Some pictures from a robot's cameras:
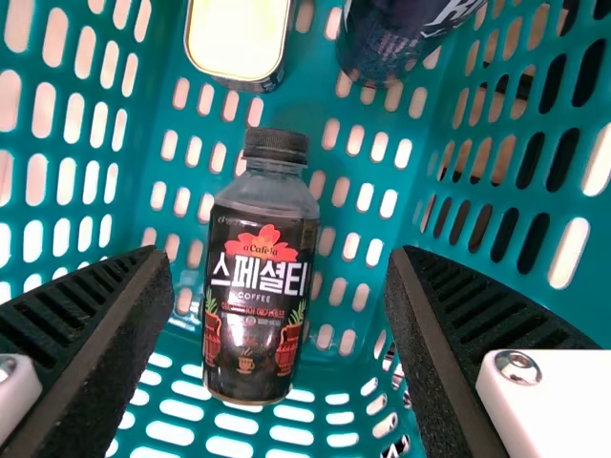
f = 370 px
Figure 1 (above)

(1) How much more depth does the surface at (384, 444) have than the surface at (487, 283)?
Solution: 0.110 metres
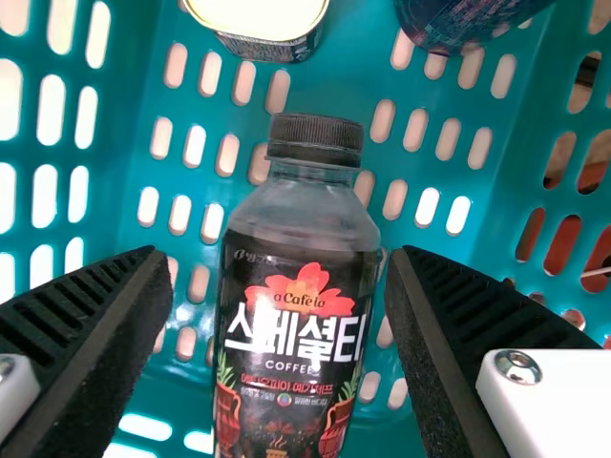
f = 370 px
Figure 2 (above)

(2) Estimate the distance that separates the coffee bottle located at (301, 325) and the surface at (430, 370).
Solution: 0.066 metres
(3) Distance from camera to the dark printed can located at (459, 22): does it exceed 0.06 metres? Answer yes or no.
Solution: Yes
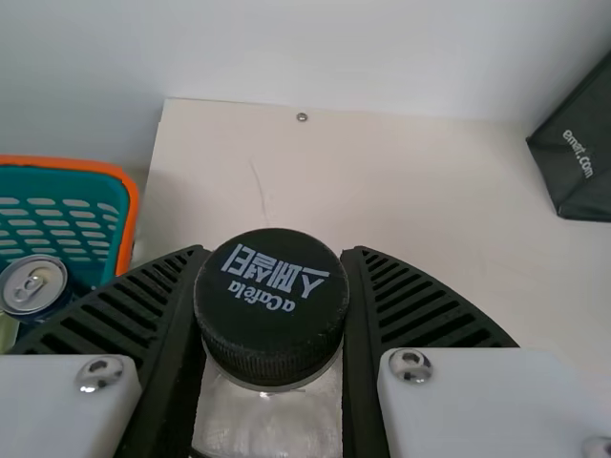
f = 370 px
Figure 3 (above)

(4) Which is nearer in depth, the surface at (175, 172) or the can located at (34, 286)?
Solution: The can located at (34, 286)
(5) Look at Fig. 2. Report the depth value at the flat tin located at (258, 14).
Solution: 0.137 metres
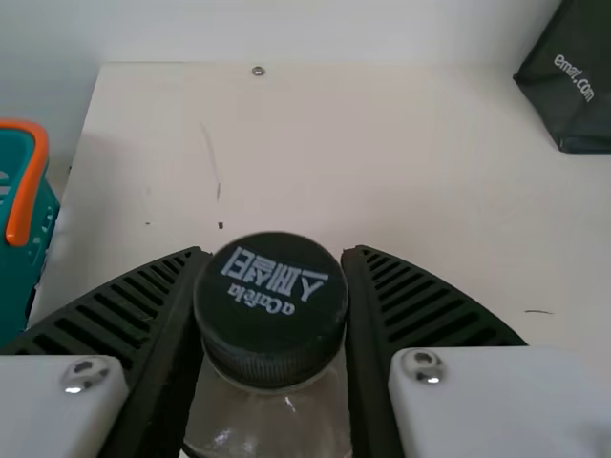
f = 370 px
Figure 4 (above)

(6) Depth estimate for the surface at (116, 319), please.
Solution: 0.086 metres
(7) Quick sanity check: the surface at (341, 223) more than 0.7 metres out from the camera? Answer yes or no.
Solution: No
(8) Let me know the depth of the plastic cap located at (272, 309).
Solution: 0.092 metres
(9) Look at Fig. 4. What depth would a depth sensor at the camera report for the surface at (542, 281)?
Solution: 0.298 metres
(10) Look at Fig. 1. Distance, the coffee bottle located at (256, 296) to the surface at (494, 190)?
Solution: 0.134 metres
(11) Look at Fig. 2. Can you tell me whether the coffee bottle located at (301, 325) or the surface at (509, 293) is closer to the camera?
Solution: The surface at (509, 293)
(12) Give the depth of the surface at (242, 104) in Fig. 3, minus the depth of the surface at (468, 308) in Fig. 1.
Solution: 0.381 metres
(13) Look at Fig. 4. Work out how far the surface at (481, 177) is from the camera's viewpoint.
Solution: 0.355 metres
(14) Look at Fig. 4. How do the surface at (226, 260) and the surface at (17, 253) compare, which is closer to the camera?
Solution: The surface at (226, 260)
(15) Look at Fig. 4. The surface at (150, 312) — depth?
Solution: 0.093 metres
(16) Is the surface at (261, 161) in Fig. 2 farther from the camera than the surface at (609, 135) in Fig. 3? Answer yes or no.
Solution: No
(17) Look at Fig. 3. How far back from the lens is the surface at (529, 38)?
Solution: 0.409 metres
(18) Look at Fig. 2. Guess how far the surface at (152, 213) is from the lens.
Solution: 0.199 metres
